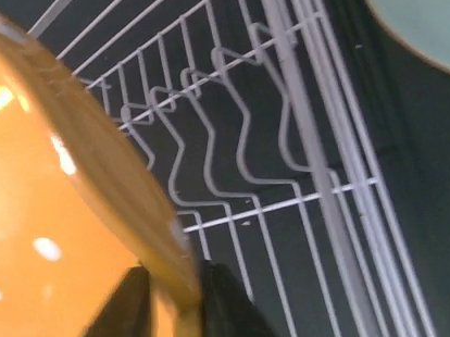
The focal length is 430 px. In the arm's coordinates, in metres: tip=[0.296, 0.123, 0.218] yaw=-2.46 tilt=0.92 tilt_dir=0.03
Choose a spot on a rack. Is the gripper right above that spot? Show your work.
Rack: pixel (245, 120)
Where the gripper would land: (442, 208)
Gap right in the picture ≈ -0.131 m
Gap up in the picture ≈ 0.059 m
Picture right, in the arm's axes = (cos(yaw), sin(yaw)) = (cos(-2.46), sin(-2.46)) = (-0.777, -0.630)
Picture up, in the arm's axes = (-sin(yaw), cos(yaw)) = (0.630, -0.777)
Move = gap right * picture right + gap up * picture up = -0.131 * (-0.777, -0.630) + 0.059 * (0.630, -0.777) = (0.139, 0.037) m
Goal = tip + move = (0.296, 0.123) + (0.139, 0.037) = (0.435, 0.160) m
Distance to move = sqrt(0.139^2 + 0.037^2) = 0.144 m
Lined up (within 0.02 m)? 0.144 >= 0.02, so no
